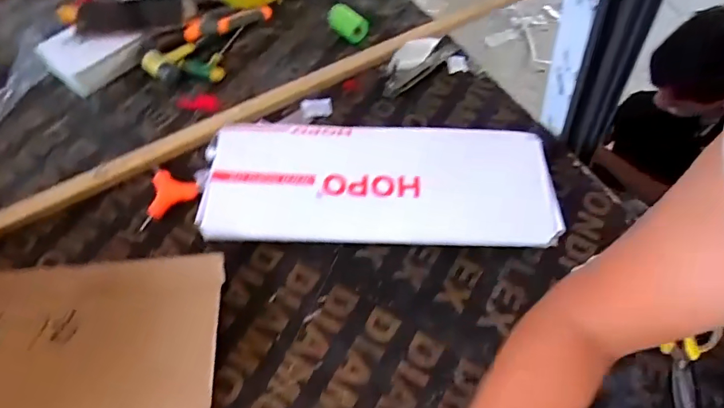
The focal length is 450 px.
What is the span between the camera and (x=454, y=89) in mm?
701

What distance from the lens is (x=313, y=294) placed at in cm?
51.6

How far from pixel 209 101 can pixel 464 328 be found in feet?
1.577

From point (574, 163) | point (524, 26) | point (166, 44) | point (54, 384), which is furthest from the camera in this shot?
point (524, 26)

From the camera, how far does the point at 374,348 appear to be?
485 mm

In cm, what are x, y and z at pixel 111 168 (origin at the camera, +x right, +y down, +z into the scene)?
(-32.7, -4.7, 59.4)

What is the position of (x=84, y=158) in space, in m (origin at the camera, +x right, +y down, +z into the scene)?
(-0.369, -0.061, 0.603)

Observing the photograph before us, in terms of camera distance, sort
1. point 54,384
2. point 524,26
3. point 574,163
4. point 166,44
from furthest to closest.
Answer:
point 524,26 → point 166,44 → point 574,163 → point 54,384

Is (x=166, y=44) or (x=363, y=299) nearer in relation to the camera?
(x=363, y=299)

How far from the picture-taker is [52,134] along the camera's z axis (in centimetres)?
63.7

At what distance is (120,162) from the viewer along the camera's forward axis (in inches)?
23.47

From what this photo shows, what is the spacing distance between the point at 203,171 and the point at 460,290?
0.358 metres

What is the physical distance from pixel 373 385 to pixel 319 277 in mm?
133

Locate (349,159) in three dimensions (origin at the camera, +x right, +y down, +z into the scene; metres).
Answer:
(-0.016, -0.055, 0.563)

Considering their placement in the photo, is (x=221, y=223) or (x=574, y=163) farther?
(x=574, y=163)

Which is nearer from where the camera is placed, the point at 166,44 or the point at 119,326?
the point at 119,326

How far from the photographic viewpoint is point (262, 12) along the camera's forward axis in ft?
2.457

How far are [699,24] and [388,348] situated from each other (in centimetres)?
96.9

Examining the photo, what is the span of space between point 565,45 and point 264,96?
394 millimetres

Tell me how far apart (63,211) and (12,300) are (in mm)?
127

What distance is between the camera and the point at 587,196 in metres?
0.596

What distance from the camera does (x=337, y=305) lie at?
1.678 ft

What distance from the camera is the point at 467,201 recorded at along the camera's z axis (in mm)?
540
